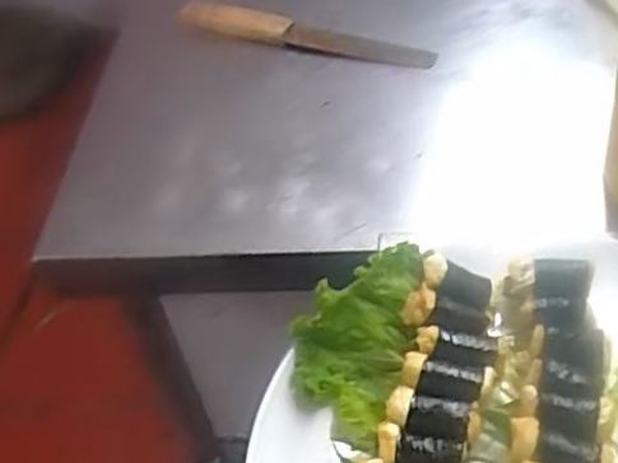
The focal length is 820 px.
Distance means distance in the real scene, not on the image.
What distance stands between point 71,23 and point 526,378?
1827mm

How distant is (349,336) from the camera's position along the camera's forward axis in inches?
20.27

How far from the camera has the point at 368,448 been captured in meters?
0.48

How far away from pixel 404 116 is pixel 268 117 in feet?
0.41

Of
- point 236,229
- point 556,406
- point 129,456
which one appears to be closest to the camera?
point 556,406

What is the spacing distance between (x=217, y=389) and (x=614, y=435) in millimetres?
467

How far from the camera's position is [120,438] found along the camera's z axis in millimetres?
1449

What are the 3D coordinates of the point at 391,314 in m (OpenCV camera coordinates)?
(0.055, 0.055, 0.535)

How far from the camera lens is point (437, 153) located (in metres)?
0.73

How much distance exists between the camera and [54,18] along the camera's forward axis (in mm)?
2128

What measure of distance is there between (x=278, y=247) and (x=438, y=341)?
0.19 m

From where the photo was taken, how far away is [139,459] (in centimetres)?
143.9

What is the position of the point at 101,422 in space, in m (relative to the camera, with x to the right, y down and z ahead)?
(-0.351, 0.328, 1.458)

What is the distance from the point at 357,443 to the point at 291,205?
26.6cm

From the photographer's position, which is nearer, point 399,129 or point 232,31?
point 399,129

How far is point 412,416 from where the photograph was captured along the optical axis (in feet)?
1.58

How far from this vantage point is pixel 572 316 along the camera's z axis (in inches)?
20.13

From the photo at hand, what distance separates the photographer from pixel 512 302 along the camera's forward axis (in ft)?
1.75

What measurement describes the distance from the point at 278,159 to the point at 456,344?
0.29 m

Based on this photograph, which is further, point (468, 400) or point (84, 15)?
point (84, 15)

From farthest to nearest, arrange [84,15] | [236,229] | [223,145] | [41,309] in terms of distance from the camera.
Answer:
[84,15], [41,309], [223,145], [236,229]

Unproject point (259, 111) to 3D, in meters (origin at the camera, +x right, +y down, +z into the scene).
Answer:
(-0.045, -0.112, 0.773)
